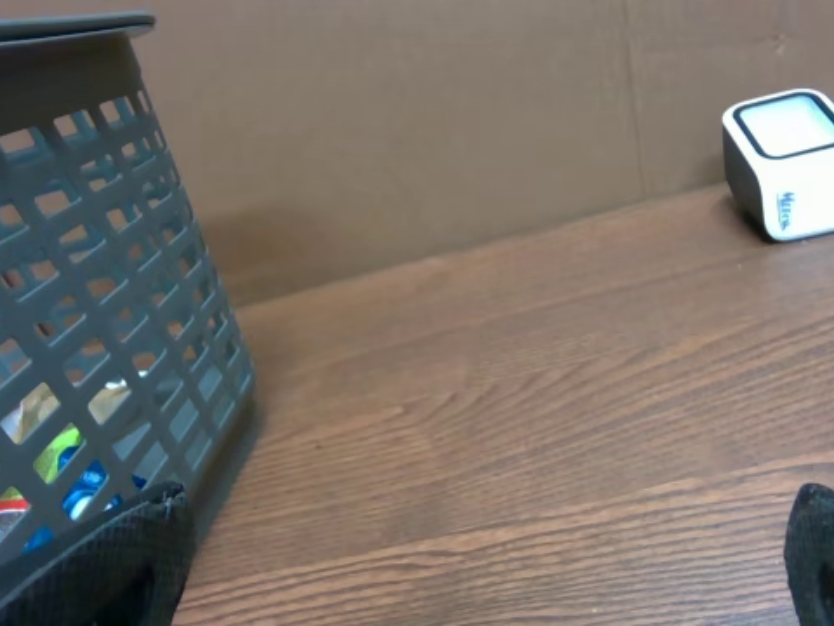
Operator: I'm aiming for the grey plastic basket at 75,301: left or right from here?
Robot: Left, no doubt.
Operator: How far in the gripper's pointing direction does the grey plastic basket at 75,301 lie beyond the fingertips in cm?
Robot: 17.0 cm or so.
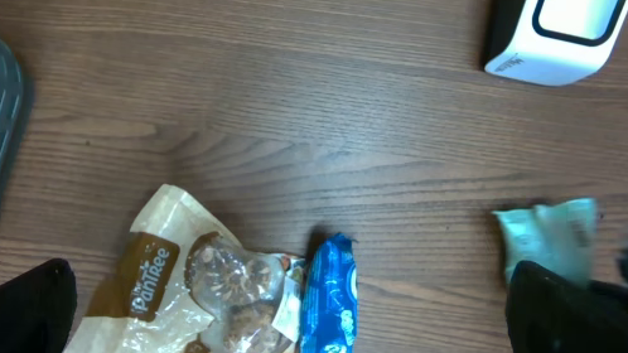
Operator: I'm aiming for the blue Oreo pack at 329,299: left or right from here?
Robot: Right, no doubt.
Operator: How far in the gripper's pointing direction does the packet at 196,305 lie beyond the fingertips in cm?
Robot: 17.9 cm or so.
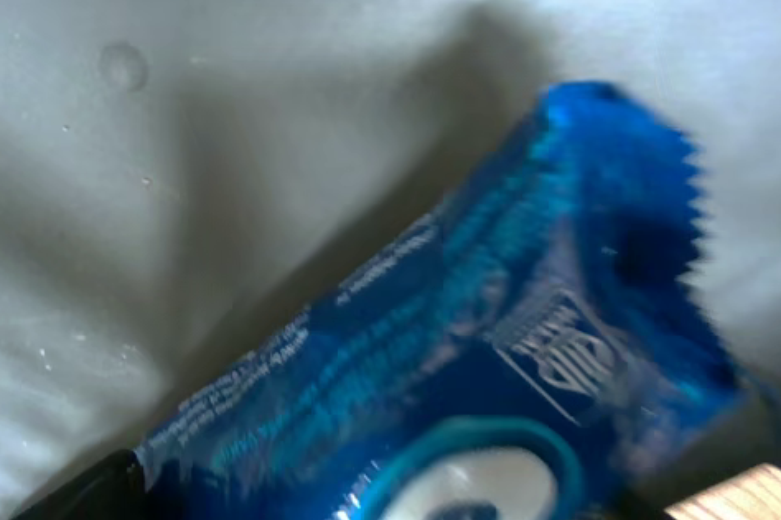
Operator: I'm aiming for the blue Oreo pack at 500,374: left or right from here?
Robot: Right, no doubt.
